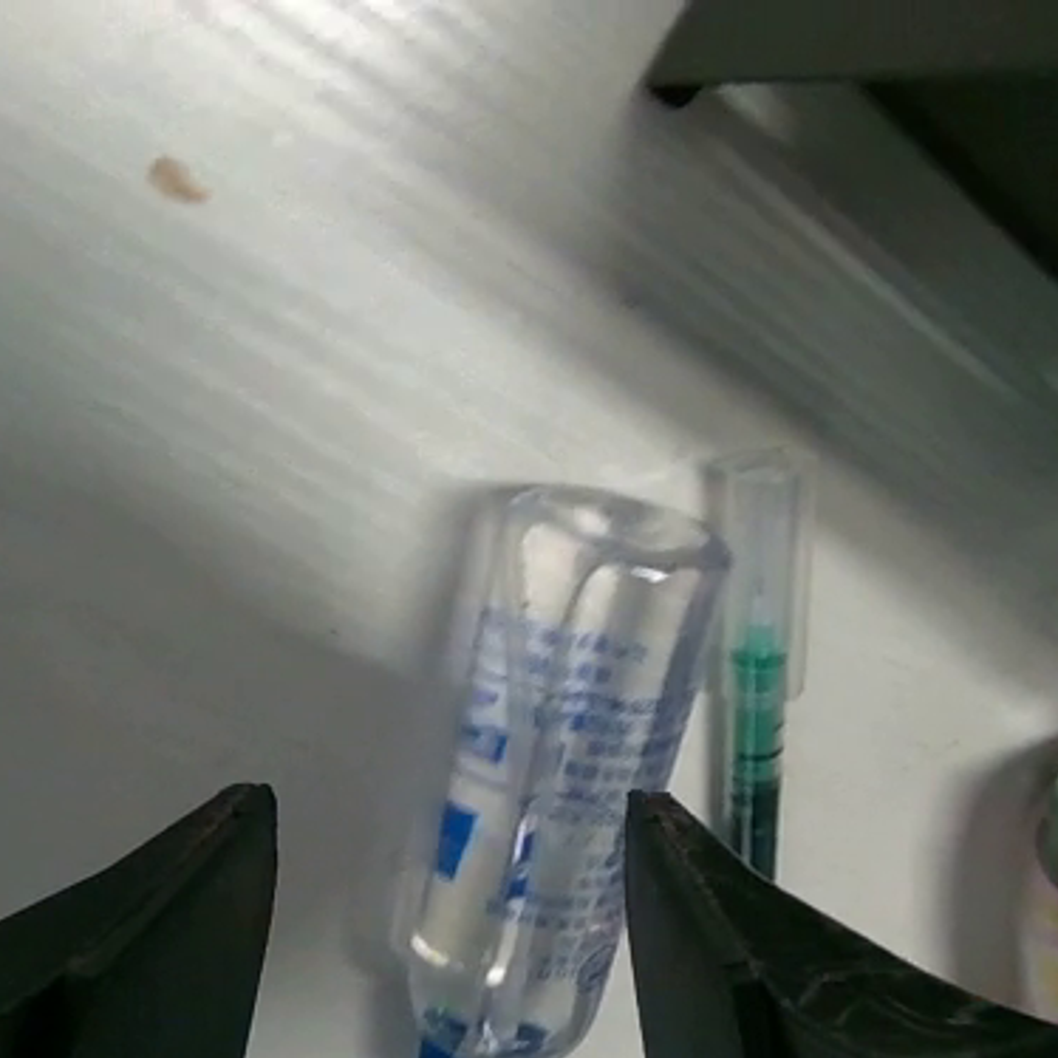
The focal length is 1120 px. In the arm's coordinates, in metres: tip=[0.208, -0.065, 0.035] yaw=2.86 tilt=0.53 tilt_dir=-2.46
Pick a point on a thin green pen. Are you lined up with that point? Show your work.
Thin green pen: at (751, 711)
Spot straight below the gripper: (398, 730)
Gap right in the picture ≈ 0.056 m
Gap up in the picture ≈ -0.002 m
Picture right, in the arm's axes = (cos(yaw), sin(yaw)) = (cos(2.86), sin(2.86)) = (-0.961, 0.278)
Picture up, in the arm's axes = (-sin(yaw), cos(yaw)) = (-0.278, -0.961)
Move = gap right · picture right + gap up · picture up = 0.056 · (-0.961, 0.278) + (-0.002) · (-0.278, -0.961) = (-0.053, 0.017) m
Target = tip + move = (0.208, -0.065) + (-0.053, 0.017) = (0.155, -0.048) m
Length of the move = √((-0.053)² + 0.017²) = 0.056 m
Lined up (within 0.02 m)? 0.056 ≥ 0.02, so no
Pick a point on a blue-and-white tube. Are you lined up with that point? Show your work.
Blue-and-white tube: at (547, 821)
Spot straight below the gripper: (398, 730)
Gap right in the picture ≈ 0.019 m
Gap up in the picture ≈ -0.012 m
Picture right, in the arm's axes = (cos(yaw), sin(yaw)) = (cos(2.86), sin(2.86)) = (-0.961, 0.278)
Picture up, in the arm's axes = (-sin(yaw), cos(yaw)) = (-0.278, -0.961)
Move = gap right · picture right + gap up · picture up = 0.019 · (-0.961, 0.278) + (-0.012) · (-0.278, -0.961) = (-0.015, 0.017) m
Target = tip + move = (0.208, -0.065) + (-0.015, 0.017) = (0.193, -0.048) m
Length of the move = √((-0.015)² + 0.017²) = 0.023 m
Lined up (within 0.02 m)? 0.023 ≥ 0.02, so no
